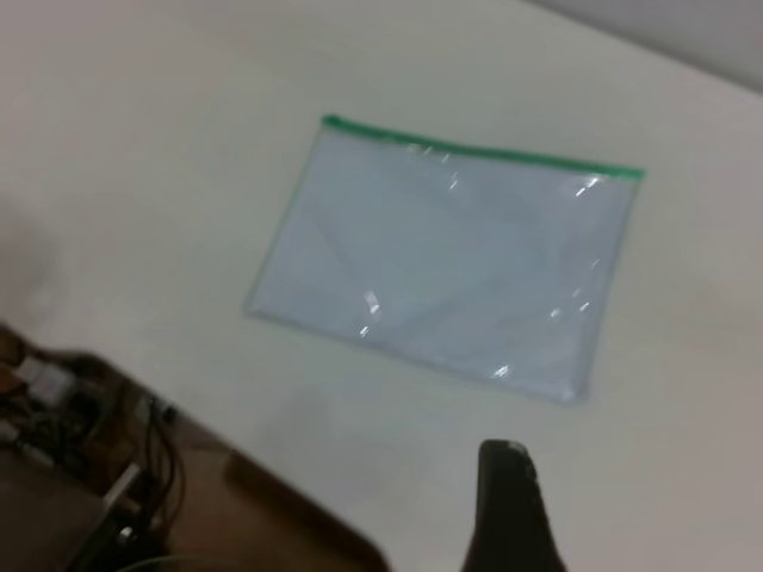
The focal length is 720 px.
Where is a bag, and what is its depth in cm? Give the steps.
Pixel: (453, 256)
Endpoints: (289, 205), (608, 288)
Apparent size = √((608 − 289)² + (288 − 205)²) = 330 px
Actual size ≈ 30.7 cm
Depth = focal length × actual size / apparent size = 720 × 30.7 / 330 = 67.0 cm
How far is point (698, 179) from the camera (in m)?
0.671
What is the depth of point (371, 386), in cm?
62.6
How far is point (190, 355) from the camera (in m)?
0.657
